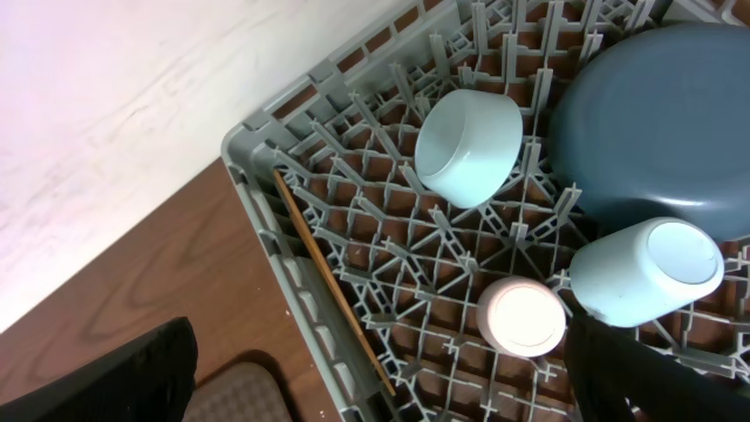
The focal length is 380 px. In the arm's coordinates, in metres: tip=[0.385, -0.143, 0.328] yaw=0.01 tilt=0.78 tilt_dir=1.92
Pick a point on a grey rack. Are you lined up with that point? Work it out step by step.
Grey rack: pixel (509, 47)
Where the gripper would land if lowered vertically: (472, 332)
Offset right in the image ≈ 0.062 m
Offset up in the image ≈ 0.277 m
Image right, in the arm's axes = (cos(yaw), sin(yaw)) = (cos(0.01), sin(0.01)) = (1.000, 0.010)
Image up, in the arm's axes = (-sin(yaw), cos(yaw)) = (-0.010, 1.000)
Move = offset right × image right + offset up × image up = 0.062 × (1.000, 0.010) + 0.277 × (-0.010, 1.000) = (0.059, 0.278) m
Target = tip + move = (0.385, -0.143) + (0.059, 0.278) = (0.444, 0.135) m
Length of the move = √(0.059² + 0.278²) = 0.284 m
Lined up (within 0.02 m)? 0.284 ≥ 0.02, so no
